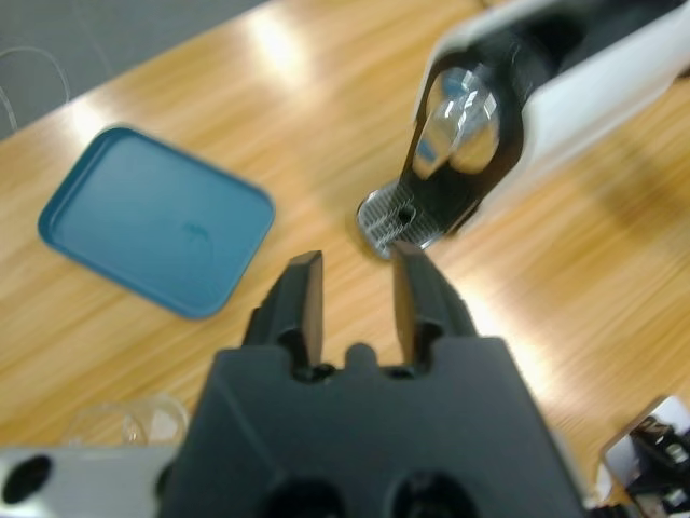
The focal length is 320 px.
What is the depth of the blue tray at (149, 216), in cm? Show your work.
Physical size ≈ 23.7 cm
Edges: (67, 175), (247, 265)
Size in pixels = √((247 - 67)² + (265 - 175)²) = 201 px
Distance from the camera = focal length · physical size / size in pixels = 320 · 23.7 / 201 = 37.7 cm
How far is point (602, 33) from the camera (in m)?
0.186
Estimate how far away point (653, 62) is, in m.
0.202
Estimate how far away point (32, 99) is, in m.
1.251
